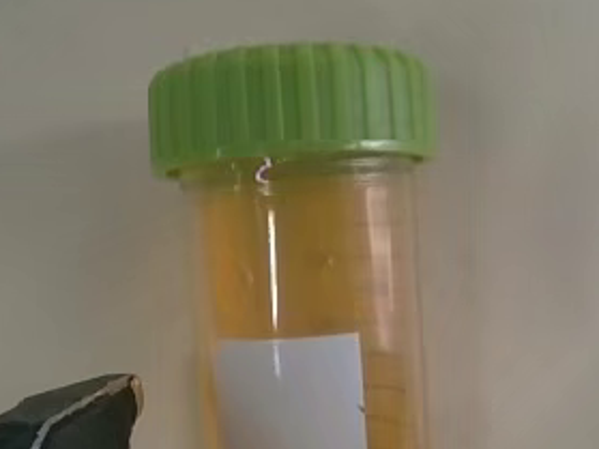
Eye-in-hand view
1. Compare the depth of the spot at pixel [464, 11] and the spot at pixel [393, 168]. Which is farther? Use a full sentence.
In terms of distance to the camera, between the spot at pixel [464, 11] and the spot at pixel [393, 168] the larger belongs to the spot at pixel [464, 11].
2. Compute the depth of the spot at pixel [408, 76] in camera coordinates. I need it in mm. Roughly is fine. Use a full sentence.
The z-distance from the camera to the spot at pixel [408, 76] is 111 mm.
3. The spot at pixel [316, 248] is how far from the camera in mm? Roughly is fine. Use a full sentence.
Looking through the camera, the spot at pixel [316, 248] is about 109 mm away.
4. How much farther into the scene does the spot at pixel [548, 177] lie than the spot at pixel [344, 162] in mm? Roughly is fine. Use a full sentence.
Relative to the camera, the spot at pixel [548, 177] is deeper than the spot at pixel [344, 162] by 22 mm.
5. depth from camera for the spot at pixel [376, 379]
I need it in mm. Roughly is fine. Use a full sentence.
Measured from the camera, the spot at pixel [376, 379] is 110 mm away.
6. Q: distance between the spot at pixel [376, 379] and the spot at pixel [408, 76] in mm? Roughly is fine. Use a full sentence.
The direct distance between the spot at pixel [376, 379] and the spot at pixel [408, 76] works out to 40 mm.
